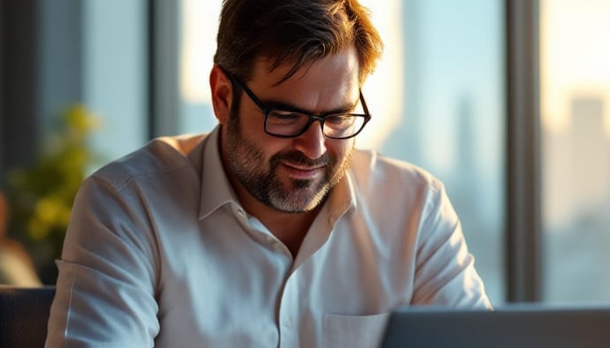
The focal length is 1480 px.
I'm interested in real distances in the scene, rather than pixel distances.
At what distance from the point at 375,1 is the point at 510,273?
1.23m

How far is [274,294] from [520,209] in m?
2.85

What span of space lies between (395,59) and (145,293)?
342 cm

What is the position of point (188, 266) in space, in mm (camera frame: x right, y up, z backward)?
(-168, -134, -2125)

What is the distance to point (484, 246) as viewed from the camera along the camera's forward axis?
16.7 feet

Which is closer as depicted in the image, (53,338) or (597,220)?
(53,338)

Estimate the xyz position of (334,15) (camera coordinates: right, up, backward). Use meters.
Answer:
(0.04, 0.22, -2.09)

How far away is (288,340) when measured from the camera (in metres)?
2.14

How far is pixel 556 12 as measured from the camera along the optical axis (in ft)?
15.9

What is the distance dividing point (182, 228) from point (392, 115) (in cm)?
332

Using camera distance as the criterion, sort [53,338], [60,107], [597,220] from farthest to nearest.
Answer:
[60,107] > [597,220] > [53,338]

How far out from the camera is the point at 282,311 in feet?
7.02

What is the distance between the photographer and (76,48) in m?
7.44

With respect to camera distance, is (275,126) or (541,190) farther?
(541,190)

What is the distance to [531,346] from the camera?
1443 millimetres

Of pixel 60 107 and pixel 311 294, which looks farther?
pixel 60 107

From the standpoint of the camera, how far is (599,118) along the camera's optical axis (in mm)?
4677

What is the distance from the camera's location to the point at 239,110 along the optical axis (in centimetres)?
215

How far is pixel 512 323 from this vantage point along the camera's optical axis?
4.67 feet

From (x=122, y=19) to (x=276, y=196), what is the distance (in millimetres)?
5407

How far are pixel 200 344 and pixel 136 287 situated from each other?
0.14 m

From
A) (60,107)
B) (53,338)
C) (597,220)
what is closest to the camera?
(53,338)

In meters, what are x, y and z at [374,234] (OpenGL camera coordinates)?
(0.10, -0.09, -2.24)
